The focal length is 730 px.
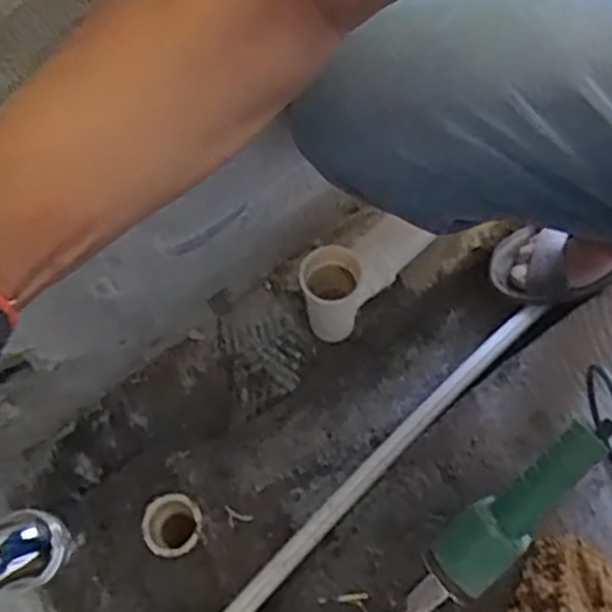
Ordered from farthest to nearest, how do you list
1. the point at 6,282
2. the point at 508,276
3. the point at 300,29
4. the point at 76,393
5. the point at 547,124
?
the point at 508,276 > the point at 76,393 > the point at 547,124 > the point at 300,29 > the point at 6,282

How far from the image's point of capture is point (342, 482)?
0.72 meters

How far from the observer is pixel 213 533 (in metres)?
0.72

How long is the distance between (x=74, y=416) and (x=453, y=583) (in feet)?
1.25

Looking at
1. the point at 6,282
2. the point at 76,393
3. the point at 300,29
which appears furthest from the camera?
the point at 76,393

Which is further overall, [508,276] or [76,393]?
[508,276]

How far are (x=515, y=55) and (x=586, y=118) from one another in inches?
2.27

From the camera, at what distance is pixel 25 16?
34.3cm

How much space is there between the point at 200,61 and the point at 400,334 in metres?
0.52

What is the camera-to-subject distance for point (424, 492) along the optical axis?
687 millimetres

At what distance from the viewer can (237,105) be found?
1.011ft

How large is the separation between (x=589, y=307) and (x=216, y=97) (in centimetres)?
55.5

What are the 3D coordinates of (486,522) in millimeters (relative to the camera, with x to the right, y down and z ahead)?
(140, 167, 566)

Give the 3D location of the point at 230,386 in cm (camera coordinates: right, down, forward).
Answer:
(-7.3, 7.8, 72.9)

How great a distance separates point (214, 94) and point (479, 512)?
0.41 metres

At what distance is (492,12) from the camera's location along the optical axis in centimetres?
44.2

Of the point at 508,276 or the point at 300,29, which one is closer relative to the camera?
the point at 300,29

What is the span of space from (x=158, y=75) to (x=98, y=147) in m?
0.04

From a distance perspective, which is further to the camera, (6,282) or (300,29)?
(300,29)

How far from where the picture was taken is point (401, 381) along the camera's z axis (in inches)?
30.57

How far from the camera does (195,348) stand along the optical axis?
2.419 feet

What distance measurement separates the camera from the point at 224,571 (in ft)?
2.33

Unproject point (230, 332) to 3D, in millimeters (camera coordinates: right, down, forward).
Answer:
(-76, 26, 759)
